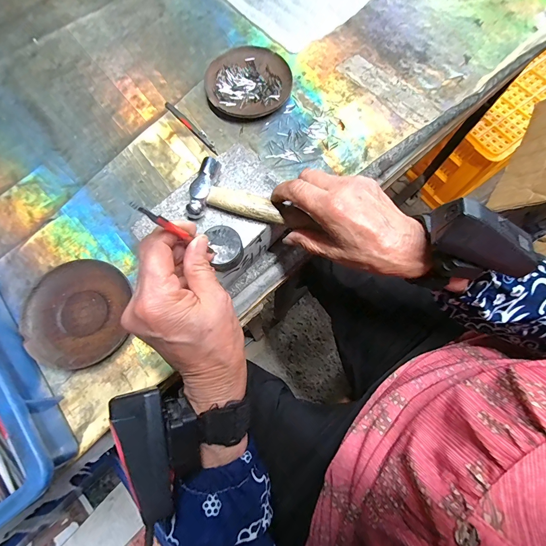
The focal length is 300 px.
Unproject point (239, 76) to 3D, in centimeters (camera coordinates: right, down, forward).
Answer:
(-4.6, -27.2, 41.7)

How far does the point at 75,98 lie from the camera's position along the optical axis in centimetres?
41.6

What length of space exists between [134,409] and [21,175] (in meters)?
0.37

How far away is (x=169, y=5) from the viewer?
463 millimetres

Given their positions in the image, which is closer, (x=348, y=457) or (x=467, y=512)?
(x=467, y=512)

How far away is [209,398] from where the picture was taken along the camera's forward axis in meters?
0.20

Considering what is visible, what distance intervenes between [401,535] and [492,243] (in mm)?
188

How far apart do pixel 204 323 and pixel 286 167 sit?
0.26 metres

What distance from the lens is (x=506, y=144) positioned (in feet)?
2.44

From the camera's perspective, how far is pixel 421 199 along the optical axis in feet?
3.29

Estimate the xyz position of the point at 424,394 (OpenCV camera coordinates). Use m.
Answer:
(0.133, 0.107, 0.266)

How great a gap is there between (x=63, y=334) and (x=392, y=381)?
1.156ft

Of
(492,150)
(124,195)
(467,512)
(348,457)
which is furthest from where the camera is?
(492,150)

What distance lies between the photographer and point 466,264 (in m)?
0.21

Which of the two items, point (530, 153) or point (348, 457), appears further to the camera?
point (530, 153)

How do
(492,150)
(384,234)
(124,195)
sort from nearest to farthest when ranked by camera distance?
(384,234) < (124,195) < (492,150)

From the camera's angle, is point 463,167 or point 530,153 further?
point 463,167

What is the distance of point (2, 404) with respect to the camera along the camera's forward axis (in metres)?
0.23

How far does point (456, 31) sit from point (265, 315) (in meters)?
0.70

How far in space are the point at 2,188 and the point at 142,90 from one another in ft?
0.71

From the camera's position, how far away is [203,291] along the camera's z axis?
0.685ft

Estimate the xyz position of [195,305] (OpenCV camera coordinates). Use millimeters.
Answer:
(-50, 21, 197)

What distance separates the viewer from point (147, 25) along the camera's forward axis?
0.45m
